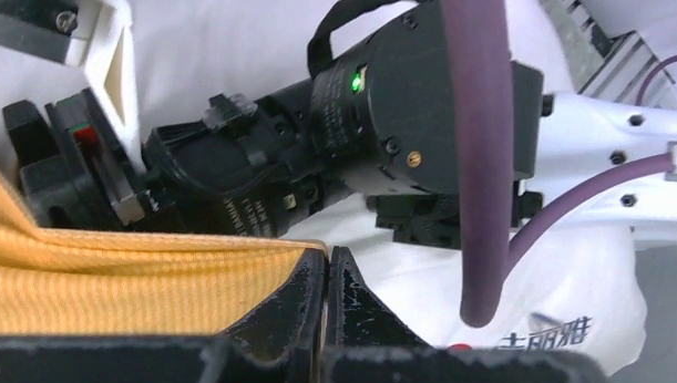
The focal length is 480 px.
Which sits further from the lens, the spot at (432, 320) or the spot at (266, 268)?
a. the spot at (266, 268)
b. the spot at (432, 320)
b

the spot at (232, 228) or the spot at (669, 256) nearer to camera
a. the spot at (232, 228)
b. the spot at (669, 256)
a

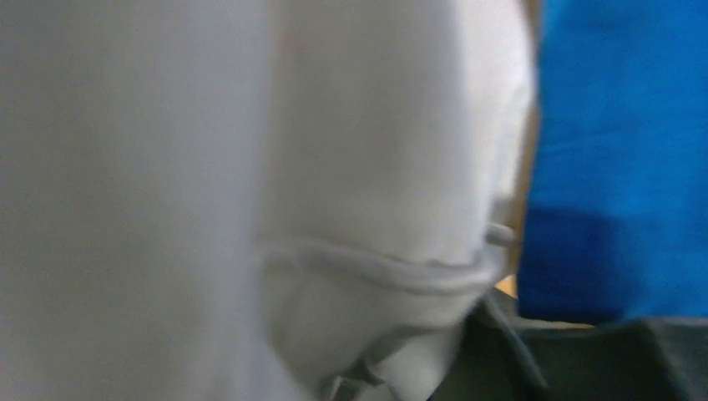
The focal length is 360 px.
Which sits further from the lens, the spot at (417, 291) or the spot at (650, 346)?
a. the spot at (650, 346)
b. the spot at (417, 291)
b

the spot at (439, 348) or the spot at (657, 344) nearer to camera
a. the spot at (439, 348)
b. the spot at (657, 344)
b

